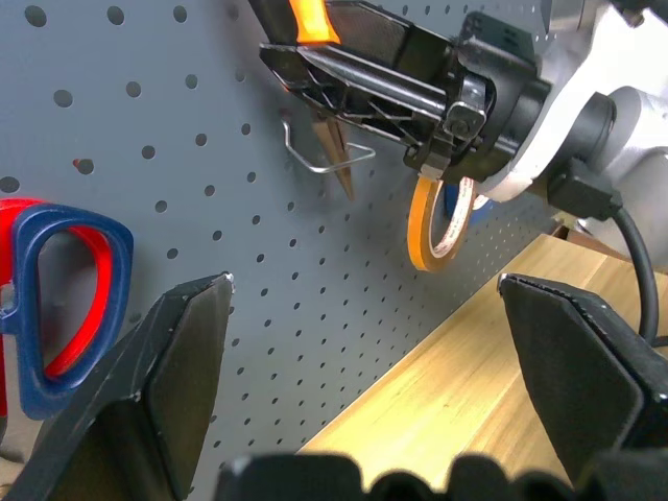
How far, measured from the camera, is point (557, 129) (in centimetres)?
14.3

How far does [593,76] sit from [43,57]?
181mm

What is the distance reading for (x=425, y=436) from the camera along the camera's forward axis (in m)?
0.356

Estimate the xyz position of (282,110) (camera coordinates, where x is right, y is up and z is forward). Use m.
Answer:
(-0.025, 0.071, 0.205)

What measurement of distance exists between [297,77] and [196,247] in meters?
0.095

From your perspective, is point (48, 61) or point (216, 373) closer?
point (216, 373)

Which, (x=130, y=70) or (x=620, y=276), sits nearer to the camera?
(x=130, y=70)

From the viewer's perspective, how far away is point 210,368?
0.285 feet

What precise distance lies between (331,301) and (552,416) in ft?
0.728

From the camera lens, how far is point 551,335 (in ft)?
0.277

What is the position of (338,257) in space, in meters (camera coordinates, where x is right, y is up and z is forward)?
(0.004, -0.003, 0.286)

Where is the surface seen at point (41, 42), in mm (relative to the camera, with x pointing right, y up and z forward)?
(-93, 67, 130)

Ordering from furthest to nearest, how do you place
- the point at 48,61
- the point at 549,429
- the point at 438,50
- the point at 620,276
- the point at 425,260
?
the point at 620,276 → the point at 425,260 → the point at 438,50 → the point at 48,61 → the point at 549,429

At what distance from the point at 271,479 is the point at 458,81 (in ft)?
0.434

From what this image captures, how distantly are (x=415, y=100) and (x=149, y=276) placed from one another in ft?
0.443

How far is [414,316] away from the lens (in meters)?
0.418

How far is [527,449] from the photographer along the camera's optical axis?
1.147 feet

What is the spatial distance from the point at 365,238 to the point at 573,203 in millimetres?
166

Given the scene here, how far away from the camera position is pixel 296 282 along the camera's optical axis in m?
0.264

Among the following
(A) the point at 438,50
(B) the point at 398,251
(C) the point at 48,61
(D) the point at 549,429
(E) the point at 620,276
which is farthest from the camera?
(E) the point at 620,276

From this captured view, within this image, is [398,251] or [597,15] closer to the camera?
[597,15]

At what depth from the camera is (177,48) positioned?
0.526 ft

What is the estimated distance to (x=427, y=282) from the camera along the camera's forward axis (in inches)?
16.07
